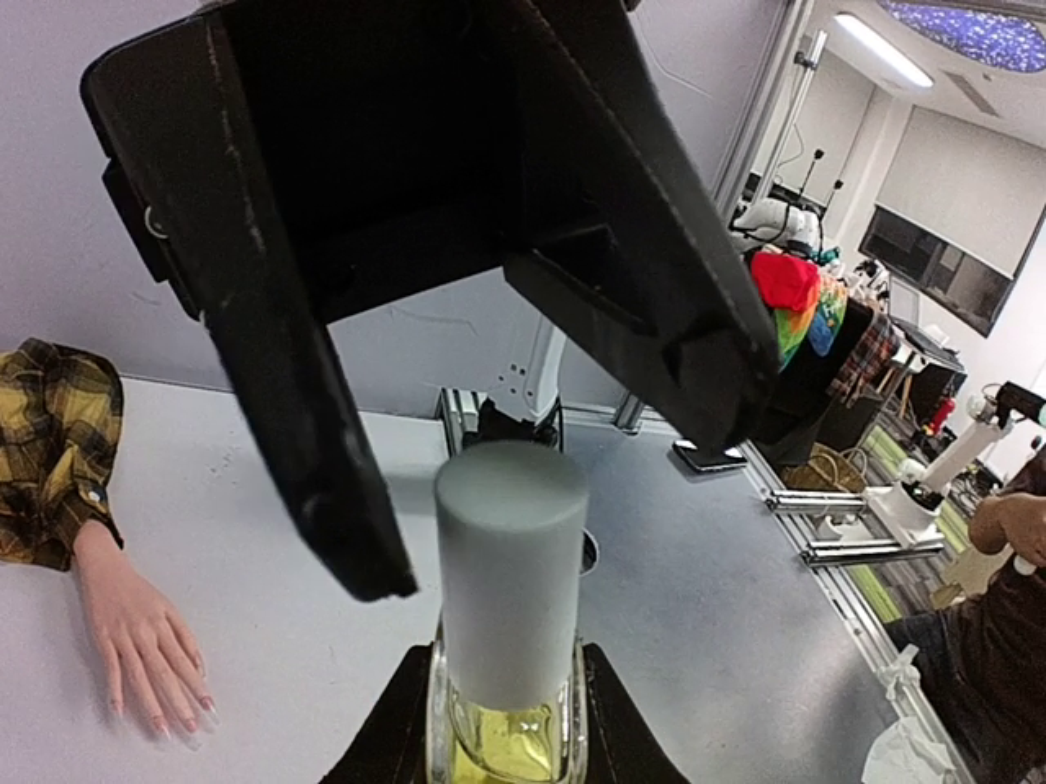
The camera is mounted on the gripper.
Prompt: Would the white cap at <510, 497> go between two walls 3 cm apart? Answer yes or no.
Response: yes

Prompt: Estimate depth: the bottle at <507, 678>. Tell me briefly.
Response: Measured from the camera, the bottle at <507, 678> is 6.2 cm away.

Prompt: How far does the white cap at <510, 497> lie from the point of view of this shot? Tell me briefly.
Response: The camera is separated from the white cap at <510, 497> by 5.6 cm.

